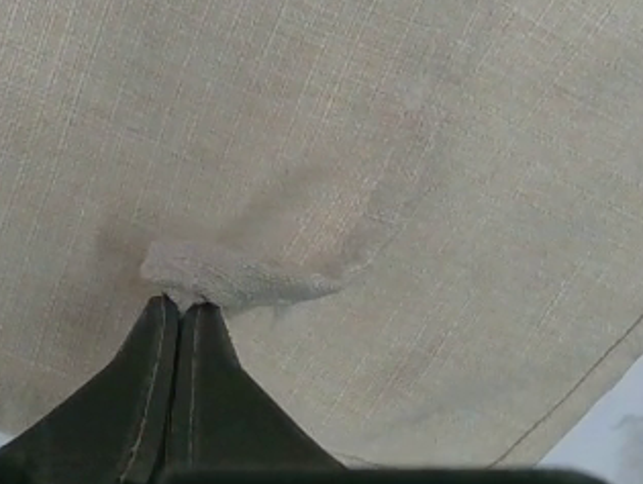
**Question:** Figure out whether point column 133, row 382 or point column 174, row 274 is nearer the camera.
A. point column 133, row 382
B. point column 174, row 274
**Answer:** A

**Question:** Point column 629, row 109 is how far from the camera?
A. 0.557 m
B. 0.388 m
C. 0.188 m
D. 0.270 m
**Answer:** C

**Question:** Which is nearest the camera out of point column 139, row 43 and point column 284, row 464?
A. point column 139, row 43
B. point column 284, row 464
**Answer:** B

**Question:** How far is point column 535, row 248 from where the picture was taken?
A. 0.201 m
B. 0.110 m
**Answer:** A

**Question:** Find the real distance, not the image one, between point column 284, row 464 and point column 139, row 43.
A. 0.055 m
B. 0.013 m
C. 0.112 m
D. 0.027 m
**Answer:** C

